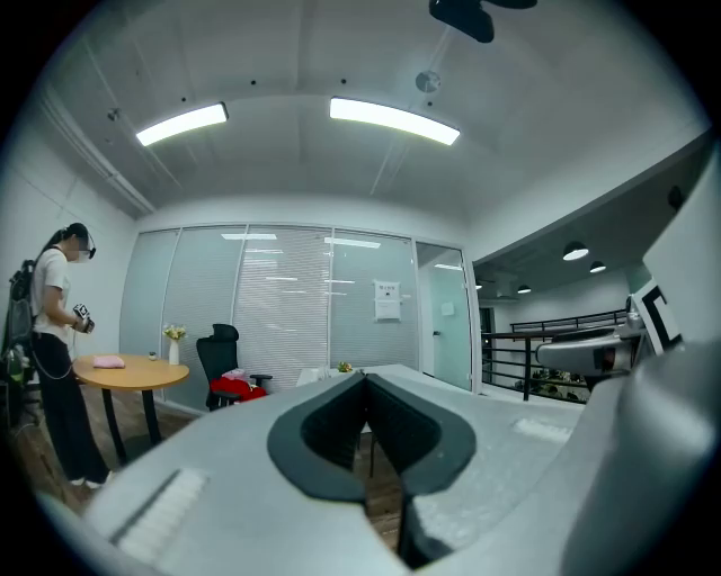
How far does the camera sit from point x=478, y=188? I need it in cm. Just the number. 217.4
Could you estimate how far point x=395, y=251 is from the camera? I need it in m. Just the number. 2.159
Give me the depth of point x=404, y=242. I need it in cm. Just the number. 222.1
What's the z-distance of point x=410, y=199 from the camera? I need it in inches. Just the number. 93.9
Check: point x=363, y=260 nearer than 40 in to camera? nope
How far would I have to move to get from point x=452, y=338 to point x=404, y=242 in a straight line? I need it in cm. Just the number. 173.7
